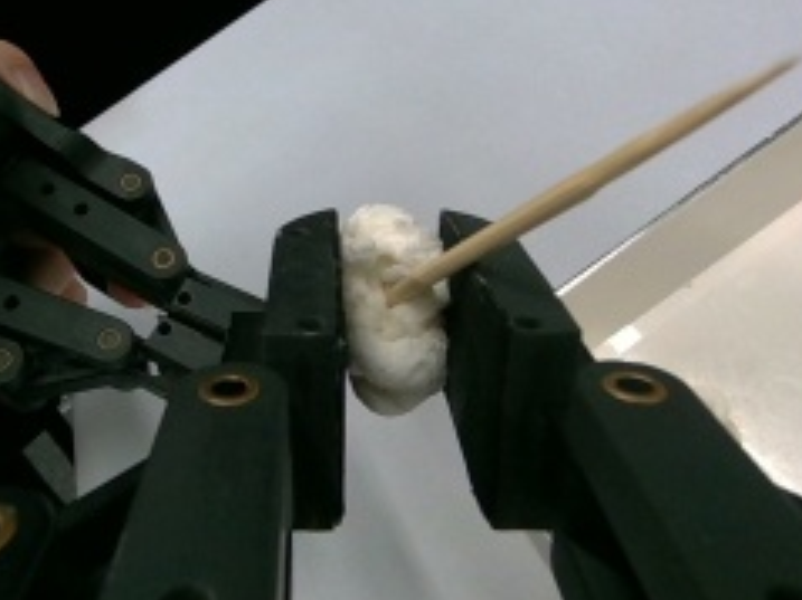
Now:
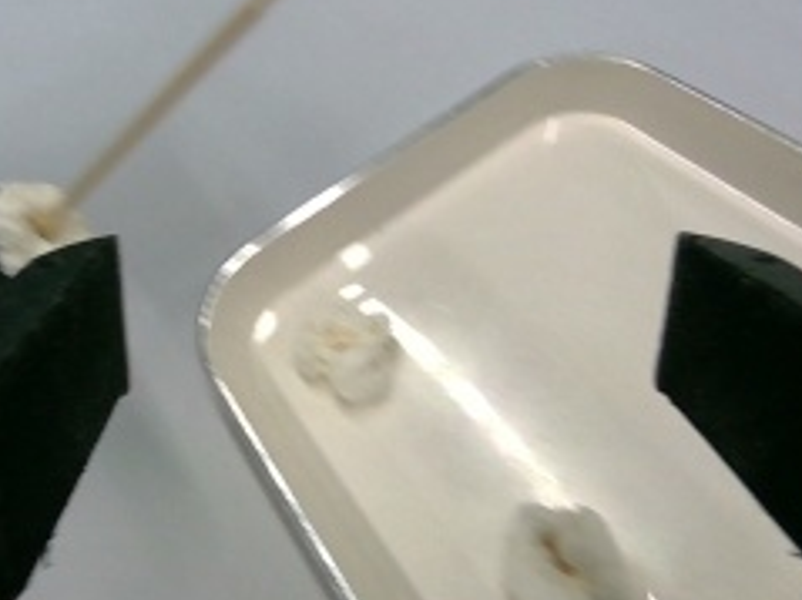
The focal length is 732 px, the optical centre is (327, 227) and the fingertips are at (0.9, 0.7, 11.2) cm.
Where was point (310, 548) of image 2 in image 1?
out of view
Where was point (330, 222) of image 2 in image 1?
[627, 283]
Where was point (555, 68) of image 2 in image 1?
out of view
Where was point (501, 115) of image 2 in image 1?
out of view
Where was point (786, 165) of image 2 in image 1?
out of view
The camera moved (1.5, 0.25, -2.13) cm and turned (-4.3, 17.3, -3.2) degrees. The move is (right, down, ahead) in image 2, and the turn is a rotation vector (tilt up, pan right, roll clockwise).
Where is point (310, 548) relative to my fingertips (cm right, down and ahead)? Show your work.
In image 1: out of view, so can't triangulate
Estimated depth ≈ 14.7 cm
Right of the camera = (x - centre x) · depth / focal length = (310 - 327) · 14.7 / 732 = -0.3 cm
Down from the camera = (y - centre y) · depth / focal length = (548 - 227) · 14.7 / 732 = 6.4 cm
Offset = (right, down, depth) - fingertips = (-0.3, 6.4, 14.7) - (0.9, 0.7, 11.2) = (-1.2, 5.7, 3.5) cm
Is that point where the fingertips would close? no
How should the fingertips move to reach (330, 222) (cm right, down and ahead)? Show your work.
In image 1: (627, 283)
Lens distortion: small
With the camera's turn undone = (627, 283) rotated by (4.3, -17.3, 3.2) degrees = (389, 235)
Parallax in x = 389 - 330 = 59 px
Pixels from centre = 389 - 327 = 62 px
Depth = (focal length · move right - pixels from centre · move ahead) / parallax = (732 · 1.5 - 62 · (-2.13)) / 59 = (1098 - (-132.06)) / 59 = 1230.06 / 59 = 20.8 cm
Right of the camera = (x - centre x) · depth / focal length = (330 - 327) · 20.8 / 732 = 0.1 cm
Down from the camera = (y - centre y) · depth / focal length = (222 - 227) · 20.8 / 732 = -0.1 cm
Offset = (right, down, depth) - fingertips = (0.1, -0.1, 20.8) - (0.9, 0.7, 11.2) = (-0.8, -0.8, 9.6) cm
Is that point where the fingertips would close? no
